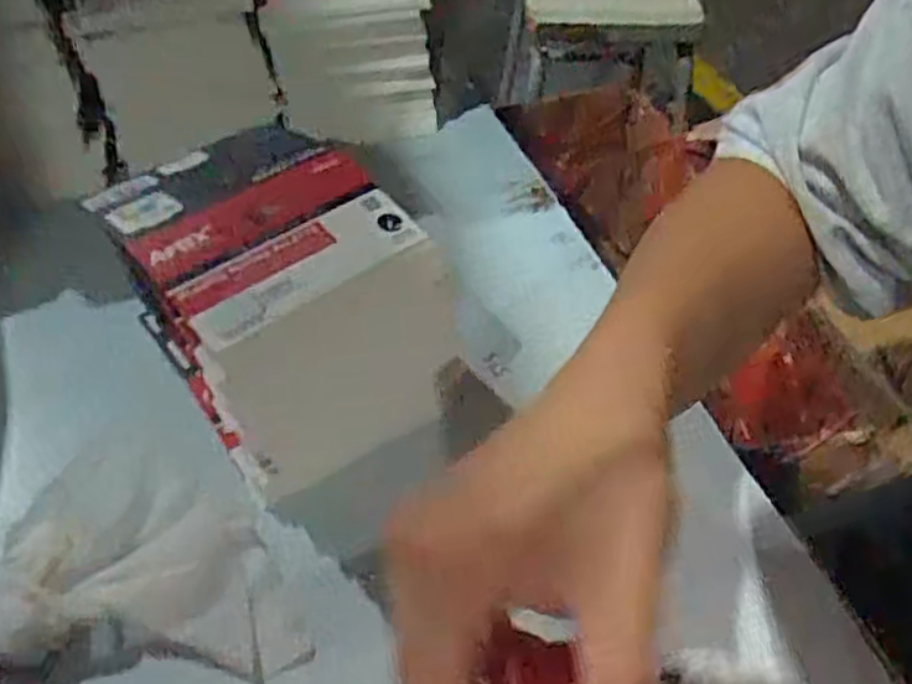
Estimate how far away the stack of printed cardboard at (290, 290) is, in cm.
37.4
